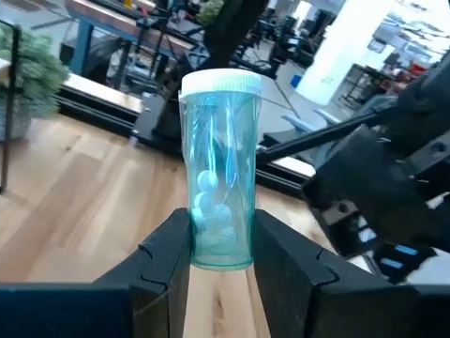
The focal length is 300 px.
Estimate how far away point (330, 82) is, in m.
4.362
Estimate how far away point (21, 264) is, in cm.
27.4
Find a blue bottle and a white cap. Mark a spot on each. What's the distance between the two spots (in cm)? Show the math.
Blue bottle: at (219, 99), depth ≈ 9.6 cm
White cap: at (224, 79), depth ≈ 9.5 cm
Gap across the image ≈ 0.6 cm
Depth gap = 9.6 - 9.5 = 0.1 cm
Total distance = sqrt(gap across the image^2 + depth gap^2) = sqrt(0.6^2 + 0.1^2) = 0.6 cm
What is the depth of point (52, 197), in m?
0.353
